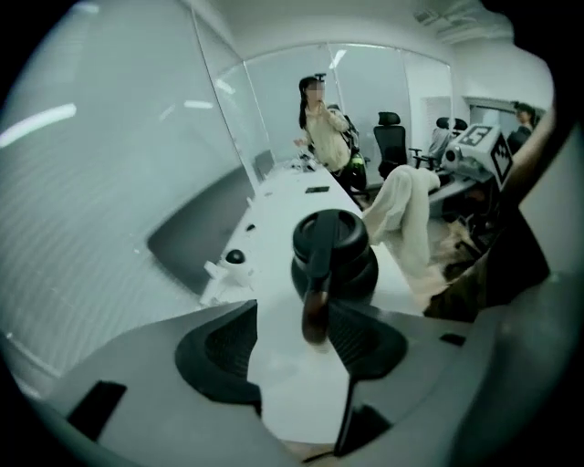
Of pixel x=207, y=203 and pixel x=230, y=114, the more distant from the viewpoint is pixel x=230, y=114.
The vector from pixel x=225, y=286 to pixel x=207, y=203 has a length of thirty-two centimetres.
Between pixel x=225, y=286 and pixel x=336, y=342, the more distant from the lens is pixel x=225, y=286.
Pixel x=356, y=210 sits fifty-five centimetres from the camera.
